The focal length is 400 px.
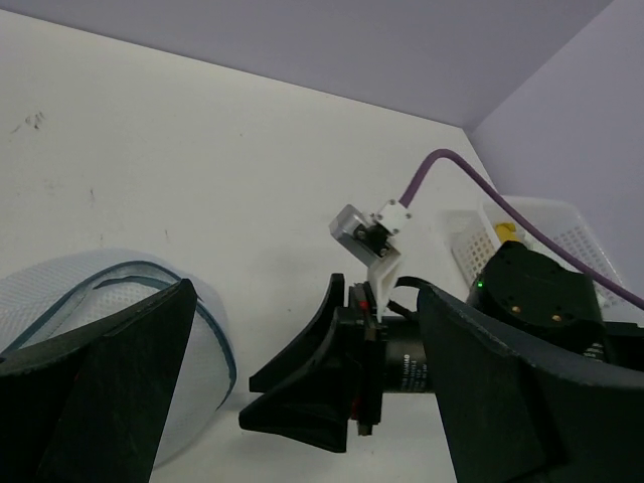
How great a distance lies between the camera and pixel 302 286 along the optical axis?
49.0cm

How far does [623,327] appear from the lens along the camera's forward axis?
27.9 centimetres

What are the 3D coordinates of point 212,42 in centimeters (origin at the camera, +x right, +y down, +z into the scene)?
(-16.0, -29.9, 58.0)

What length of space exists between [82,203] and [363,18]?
49.0 centimetres

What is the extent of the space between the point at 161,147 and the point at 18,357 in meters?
0.455

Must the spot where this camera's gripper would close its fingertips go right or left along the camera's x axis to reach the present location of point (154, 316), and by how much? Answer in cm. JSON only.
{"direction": "left", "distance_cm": 4.3}

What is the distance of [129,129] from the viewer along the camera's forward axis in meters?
0.478

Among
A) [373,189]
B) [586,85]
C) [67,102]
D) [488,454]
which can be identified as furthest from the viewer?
[586,85]

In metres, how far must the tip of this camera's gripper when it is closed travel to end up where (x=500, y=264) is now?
0.146

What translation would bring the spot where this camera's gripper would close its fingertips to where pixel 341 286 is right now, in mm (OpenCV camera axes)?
(23, 16, 166)

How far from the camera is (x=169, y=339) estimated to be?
126 millimetres

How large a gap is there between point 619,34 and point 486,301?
2.642 feet

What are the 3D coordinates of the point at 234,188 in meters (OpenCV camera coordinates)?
(-0.112, -0.072, 0.514)

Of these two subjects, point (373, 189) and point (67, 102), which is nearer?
point (67, 102)

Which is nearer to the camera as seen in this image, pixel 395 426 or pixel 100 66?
pixel 395 426

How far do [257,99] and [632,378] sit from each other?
2.073 ft

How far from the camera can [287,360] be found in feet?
1.059

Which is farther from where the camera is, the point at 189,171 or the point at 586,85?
the point at 586,85

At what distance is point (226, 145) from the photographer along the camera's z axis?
0.544m

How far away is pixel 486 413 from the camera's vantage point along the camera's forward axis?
0.089 m

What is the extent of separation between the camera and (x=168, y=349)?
0.412ft

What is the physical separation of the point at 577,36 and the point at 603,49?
0.063 metres

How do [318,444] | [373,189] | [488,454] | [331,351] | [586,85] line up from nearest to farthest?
[488,454] < [331,351] < [318,444] < [373,189] < [586,85]

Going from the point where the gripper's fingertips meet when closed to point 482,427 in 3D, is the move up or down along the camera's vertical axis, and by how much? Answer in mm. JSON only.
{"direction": "down", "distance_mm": 25}

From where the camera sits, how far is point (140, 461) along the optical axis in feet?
0.349

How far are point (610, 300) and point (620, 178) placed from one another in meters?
0.230

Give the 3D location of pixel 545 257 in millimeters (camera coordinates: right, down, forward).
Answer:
(140, 8, 243)
